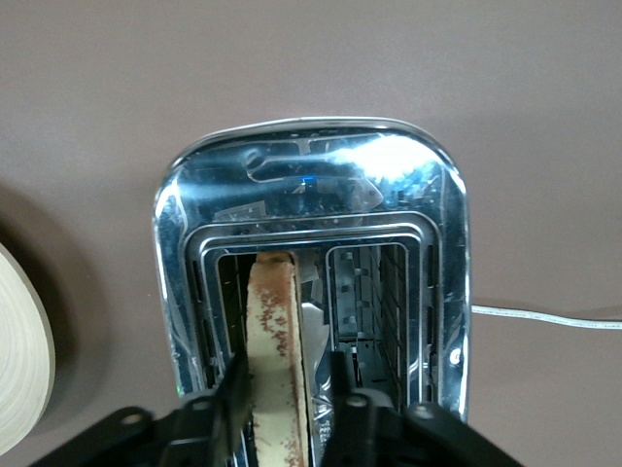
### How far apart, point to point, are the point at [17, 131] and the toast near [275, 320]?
approx. 0.339 metres

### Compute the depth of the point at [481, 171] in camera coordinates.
approx. 0.338 metres

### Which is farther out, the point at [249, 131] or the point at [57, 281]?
the point at [57, 281]

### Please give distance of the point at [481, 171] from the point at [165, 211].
approx. 0.279 metres

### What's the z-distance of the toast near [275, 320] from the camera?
approx. 0.149 metres

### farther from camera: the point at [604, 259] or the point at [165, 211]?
the point at [604, 259]

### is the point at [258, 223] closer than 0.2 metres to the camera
yes

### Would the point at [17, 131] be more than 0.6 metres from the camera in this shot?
no

